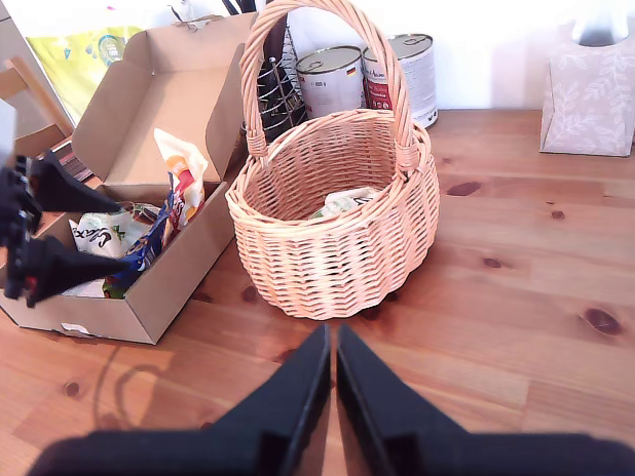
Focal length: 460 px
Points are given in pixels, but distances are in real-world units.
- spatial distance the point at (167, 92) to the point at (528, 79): 528mm.
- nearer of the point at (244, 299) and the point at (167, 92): The point at (244, 299).
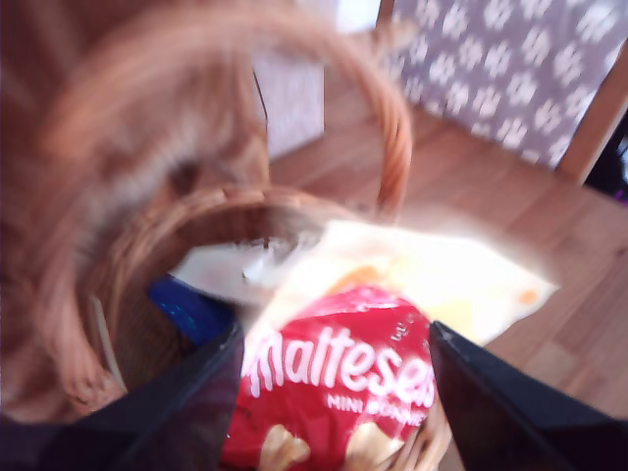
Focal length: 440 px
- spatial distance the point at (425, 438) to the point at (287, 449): 60mm.
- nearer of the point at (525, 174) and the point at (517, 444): The point at (517, 444).
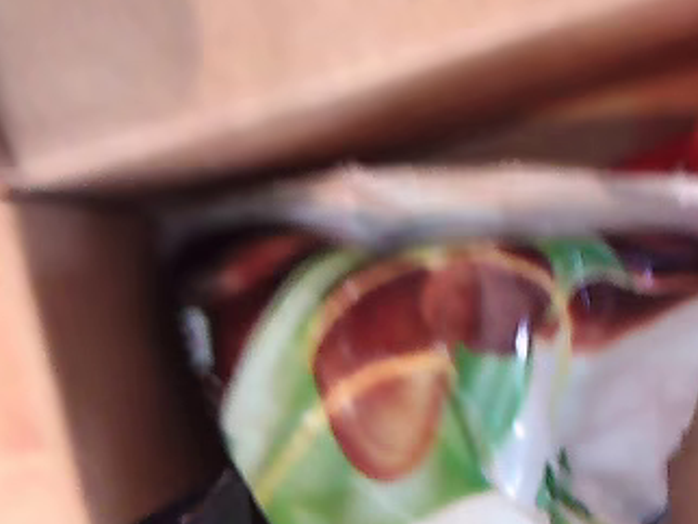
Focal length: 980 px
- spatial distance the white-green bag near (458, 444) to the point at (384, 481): 11mm.
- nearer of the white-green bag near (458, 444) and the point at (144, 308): The white-green bag near (458, 444).
